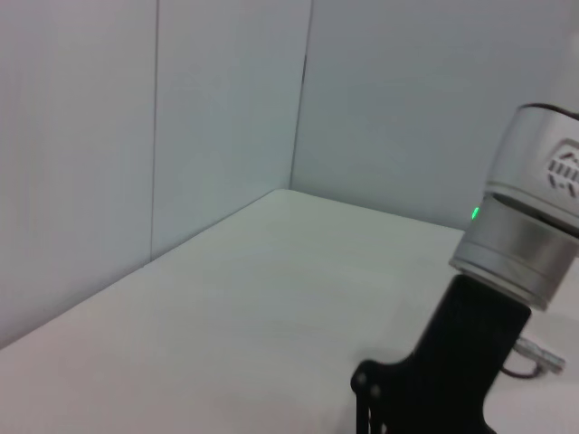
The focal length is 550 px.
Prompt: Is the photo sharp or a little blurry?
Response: The photo is a little blurry and soft.

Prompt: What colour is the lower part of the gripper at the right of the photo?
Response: The lower part of the gripper is black.

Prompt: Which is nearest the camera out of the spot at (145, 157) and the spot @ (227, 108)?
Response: The spot at (145, 157).

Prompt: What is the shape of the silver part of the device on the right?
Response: The silver part is roughly cylindrical.

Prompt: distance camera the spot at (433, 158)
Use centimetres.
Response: 87.2cm.

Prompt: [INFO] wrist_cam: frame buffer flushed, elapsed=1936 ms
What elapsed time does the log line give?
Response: 1936 ms

